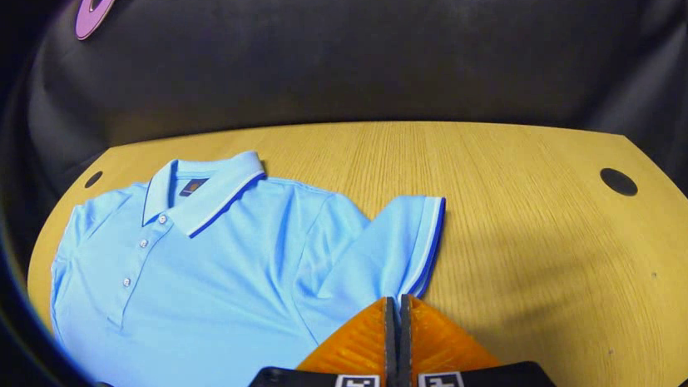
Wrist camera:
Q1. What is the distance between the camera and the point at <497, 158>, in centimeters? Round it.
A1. About 24 centimeters.

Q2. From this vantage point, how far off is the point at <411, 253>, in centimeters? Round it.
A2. About 16 centimeters.

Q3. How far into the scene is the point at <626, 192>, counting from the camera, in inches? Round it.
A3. About 6 inches.

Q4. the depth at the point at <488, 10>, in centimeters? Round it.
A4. About 20 centimeters.

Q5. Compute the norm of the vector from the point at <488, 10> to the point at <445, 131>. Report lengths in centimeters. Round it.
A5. About 19 centimeters.

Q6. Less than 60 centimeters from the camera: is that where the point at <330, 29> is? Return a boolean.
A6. True

